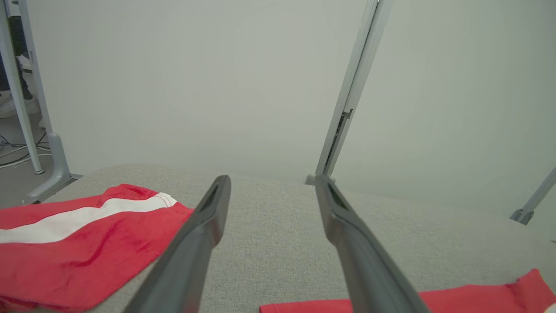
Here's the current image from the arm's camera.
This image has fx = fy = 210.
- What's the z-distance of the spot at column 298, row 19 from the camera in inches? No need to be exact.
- About 23 inches.
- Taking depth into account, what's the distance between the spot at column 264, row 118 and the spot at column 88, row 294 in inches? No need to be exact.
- Around 23 inches.
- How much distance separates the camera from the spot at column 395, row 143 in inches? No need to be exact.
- 30 inches.
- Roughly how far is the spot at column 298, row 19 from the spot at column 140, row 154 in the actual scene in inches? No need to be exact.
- I get 26 inches.
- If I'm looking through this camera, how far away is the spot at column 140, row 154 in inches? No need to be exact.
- I'd estimate 29 inches.
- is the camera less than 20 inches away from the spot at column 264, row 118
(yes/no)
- No
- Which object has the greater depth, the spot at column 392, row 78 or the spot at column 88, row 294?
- It would be the spot at column 392, row 78.
